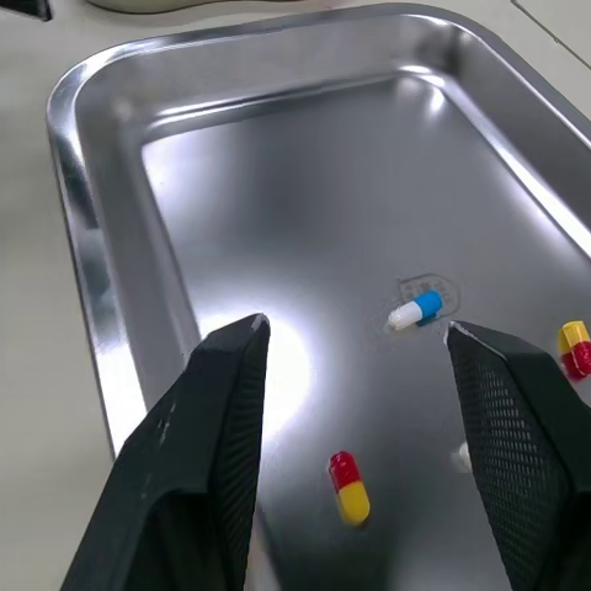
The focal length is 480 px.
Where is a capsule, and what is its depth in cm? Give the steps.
Pixel: (350, 489)
Edges: (339, 453), (359, 524)
Size in the image = √((359 − 339)² + (524 − 453)²) = 74 px
Physical size ≈ 2.0 cm
Depth = focal length × physical size ÷ size in the image = 480 × 2.0 ÷ 74 = 13.0 cm
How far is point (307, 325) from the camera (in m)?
0.173
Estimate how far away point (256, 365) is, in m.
0.089
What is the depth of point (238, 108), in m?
0.233
